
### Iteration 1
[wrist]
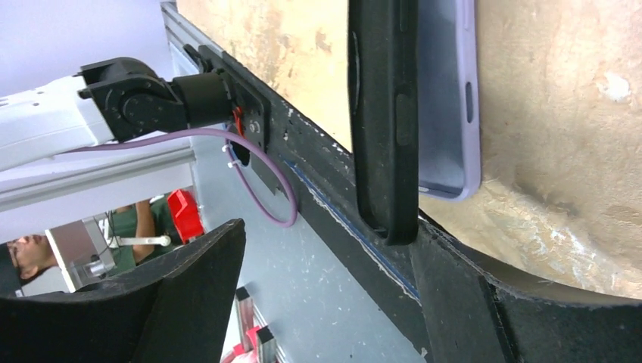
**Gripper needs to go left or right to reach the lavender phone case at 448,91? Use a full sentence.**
Relative to the end effector, the lavender phone case at 448,91 falls on the right.

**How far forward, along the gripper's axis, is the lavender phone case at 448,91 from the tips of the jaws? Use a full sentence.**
Counting only the direction the gripper points, the lavender phone case at 448,91 is ahead of the jaw tips by 6.7 centimeters.


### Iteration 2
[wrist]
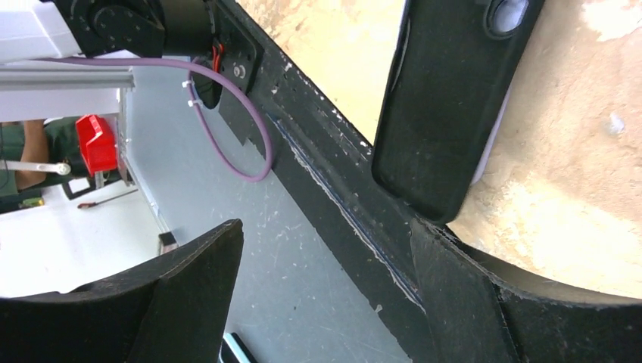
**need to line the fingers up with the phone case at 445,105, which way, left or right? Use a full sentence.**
To grasp the phone case at 445,105, the jaws have to slide right.

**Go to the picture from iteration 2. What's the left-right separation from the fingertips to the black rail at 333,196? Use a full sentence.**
To be in line with the black rail at 333,196, the fingertips should slide 0.8 centimeters to the right.

